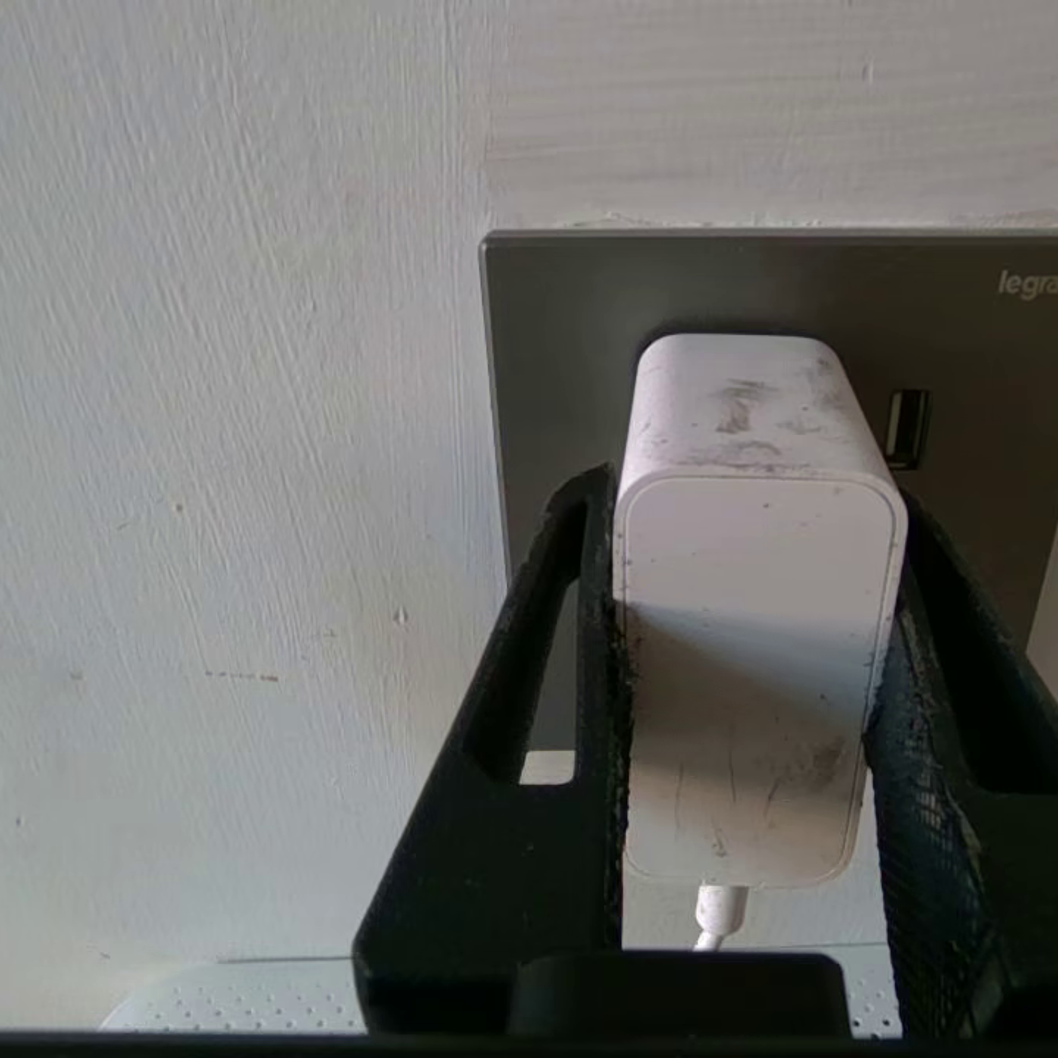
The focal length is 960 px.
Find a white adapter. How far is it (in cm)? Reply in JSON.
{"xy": [756, 617], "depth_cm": 10.1}
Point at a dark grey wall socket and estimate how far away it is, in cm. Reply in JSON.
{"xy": [1035, 353], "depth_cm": 13.8}
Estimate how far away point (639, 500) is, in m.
0.096
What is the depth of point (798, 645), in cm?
10.3
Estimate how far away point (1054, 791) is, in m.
0.080
